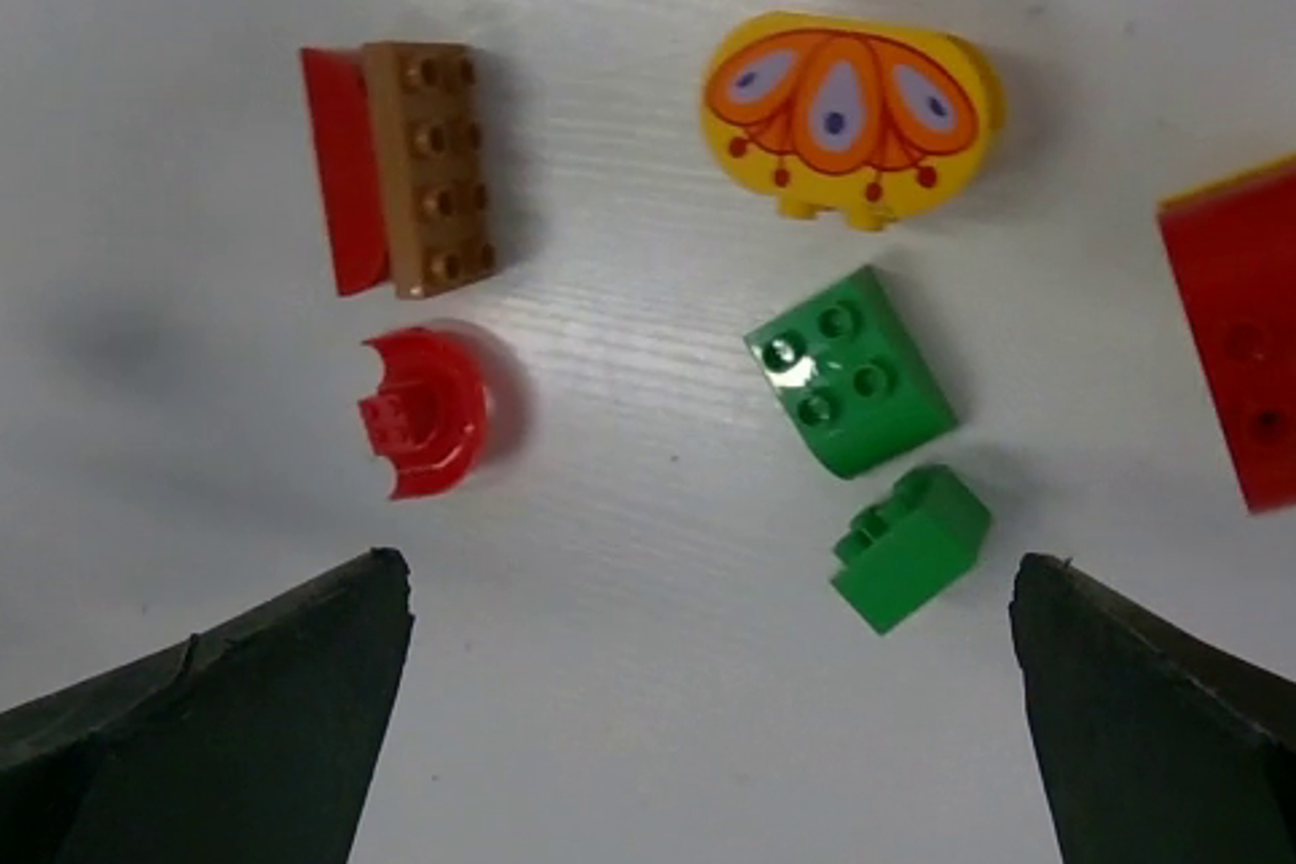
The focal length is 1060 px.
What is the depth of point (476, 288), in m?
0.303
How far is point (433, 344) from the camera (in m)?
0.305
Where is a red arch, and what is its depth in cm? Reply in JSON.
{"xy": [427, 409], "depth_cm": 30.7}
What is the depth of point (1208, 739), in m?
0.085
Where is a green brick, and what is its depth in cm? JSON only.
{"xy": [851, 371], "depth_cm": 24.9}
